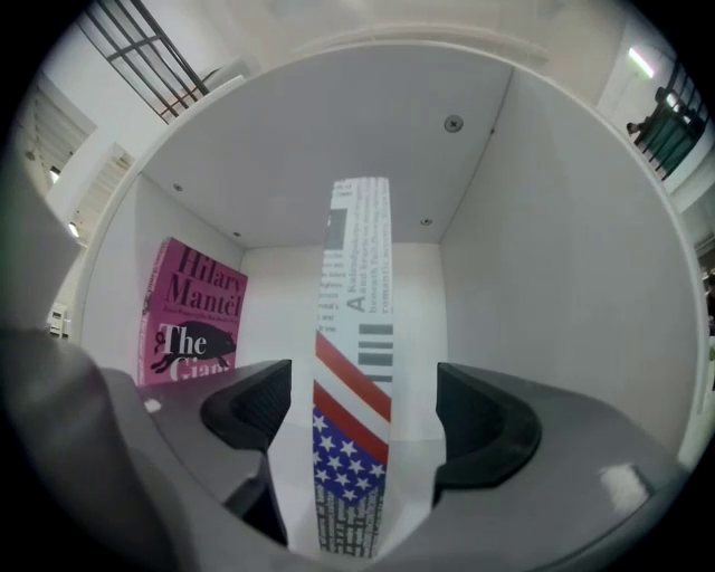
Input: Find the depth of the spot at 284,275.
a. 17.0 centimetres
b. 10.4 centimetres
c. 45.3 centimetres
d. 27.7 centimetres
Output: d
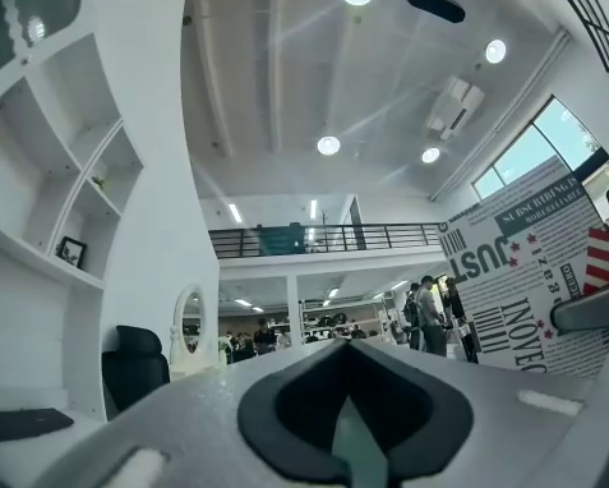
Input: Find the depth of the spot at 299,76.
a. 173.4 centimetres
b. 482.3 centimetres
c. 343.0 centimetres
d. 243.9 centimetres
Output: c
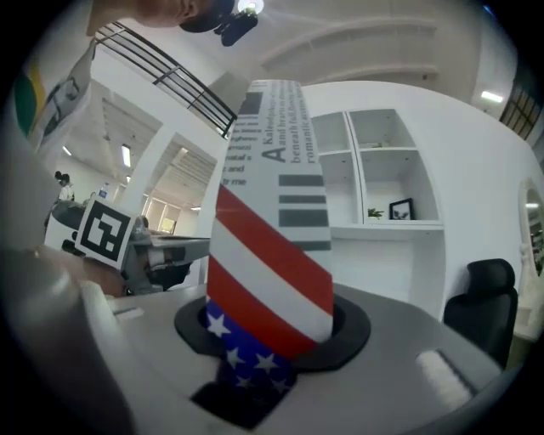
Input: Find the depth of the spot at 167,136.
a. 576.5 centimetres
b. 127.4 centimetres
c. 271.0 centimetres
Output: b
